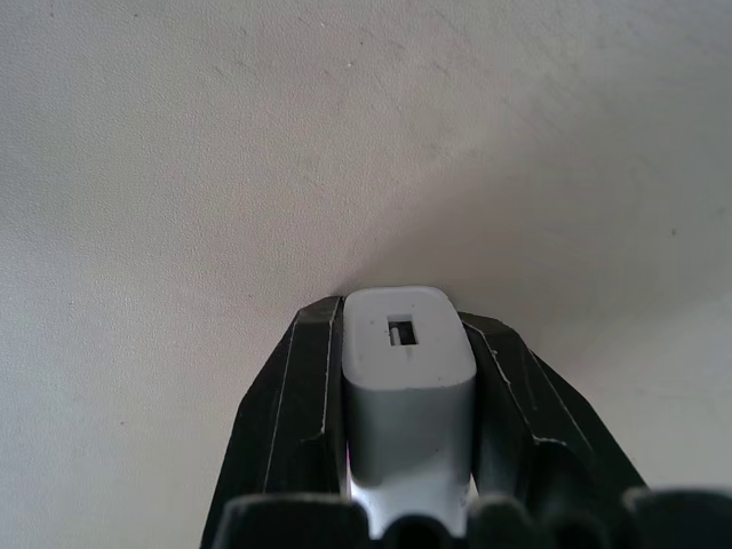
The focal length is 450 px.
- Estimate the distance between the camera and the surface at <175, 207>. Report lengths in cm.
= 9.5
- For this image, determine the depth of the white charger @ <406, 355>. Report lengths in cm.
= 7.6
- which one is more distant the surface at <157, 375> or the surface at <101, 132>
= surface at <157, 375>
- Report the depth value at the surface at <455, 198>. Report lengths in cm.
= 9.2
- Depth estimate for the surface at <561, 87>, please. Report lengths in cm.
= 8.3
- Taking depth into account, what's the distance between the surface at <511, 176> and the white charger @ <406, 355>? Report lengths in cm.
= 4.2
